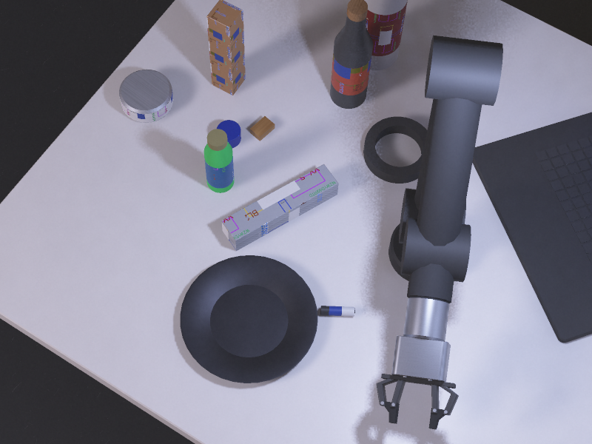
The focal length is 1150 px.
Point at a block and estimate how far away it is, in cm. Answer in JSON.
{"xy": [262, 128], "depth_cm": 184.8}
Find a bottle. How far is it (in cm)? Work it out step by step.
Pixel: (351, 58)
Edge pixels: (333, 52), (370, 55)
Apparent size = √((370 − 333)² + (55 − 52)²) = 37 px
True size ≈ 5.8 cm
Distance from the camera = focal length × true size ÷ apparent size = 1150 × 5.8 ÷ 37 = 180.3 cm
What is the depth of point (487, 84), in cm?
141.9
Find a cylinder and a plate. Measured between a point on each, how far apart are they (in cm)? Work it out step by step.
Cylinder: at (231, 132), depth ≈ 182.8 cm
Plate: at (249, 319), depth ≈ 170.9 cm
Offset in the image plane ≈ 28.8 cm
Depth offset = 182.8 − 170.9 = 11.9 cm
Straight-line distance = √(offset in the image plane² + depth offset²) = √(28.8² + 11.9²) = 31.2 cm
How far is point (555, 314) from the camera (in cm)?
171.4
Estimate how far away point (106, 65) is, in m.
3.02
